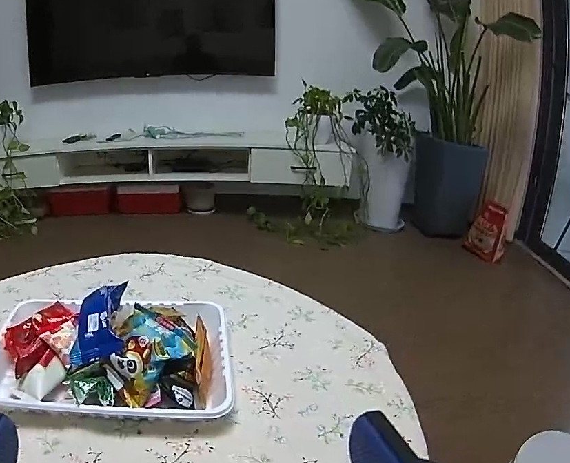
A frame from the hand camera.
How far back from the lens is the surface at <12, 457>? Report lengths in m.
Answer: 0.082 m.
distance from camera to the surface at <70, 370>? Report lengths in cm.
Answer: 34.2 cm.
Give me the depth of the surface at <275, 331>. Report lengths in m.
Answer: 0.515 m.
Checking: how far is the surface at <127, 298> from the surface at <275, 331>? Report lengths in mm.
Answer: 210 mm.
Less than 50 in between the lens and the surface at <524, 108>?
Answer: No.
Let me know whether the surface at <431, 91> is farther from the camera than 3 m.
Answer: No.
